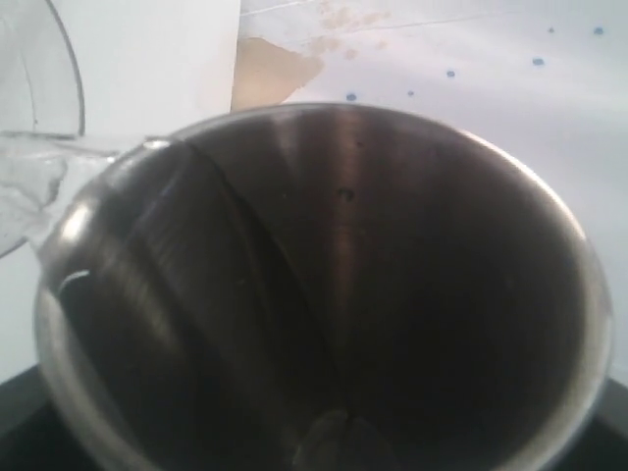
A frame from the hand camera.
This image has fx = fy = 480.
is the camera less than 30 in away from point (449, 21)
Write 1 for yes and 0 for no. 1
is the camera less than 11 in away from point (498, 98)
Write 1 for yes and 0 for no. 0
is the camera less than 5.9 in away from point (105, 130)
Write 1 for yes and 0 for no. 0
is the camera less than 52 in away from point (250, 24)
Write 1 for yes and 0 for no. 1
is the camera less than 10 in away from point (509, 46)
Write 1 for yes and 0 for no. 0
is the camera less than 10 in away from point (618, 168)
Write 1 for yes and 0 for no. 0
